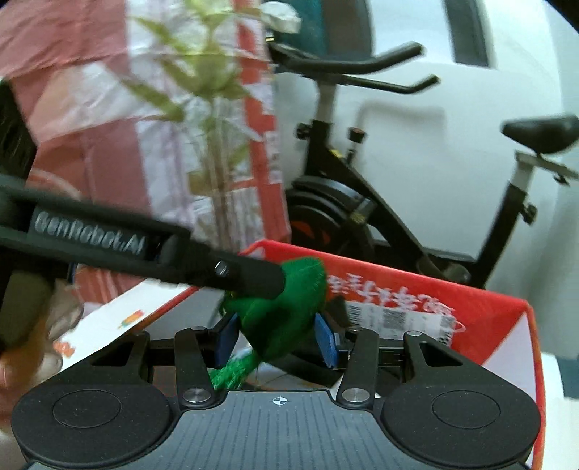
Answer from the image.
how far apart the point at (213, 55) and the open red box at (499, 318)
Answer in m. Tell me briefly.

0.683 metres or so.

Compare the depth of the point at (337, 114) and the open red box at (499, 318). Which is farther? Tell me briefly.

That's the point at (337, 114).

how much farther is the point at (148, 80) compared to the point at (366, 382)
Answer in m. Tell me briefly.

Estimated 0.327 metres.

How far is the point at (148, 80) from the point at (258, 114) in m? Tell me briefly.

Roughly 0.315 metres in a straight line.

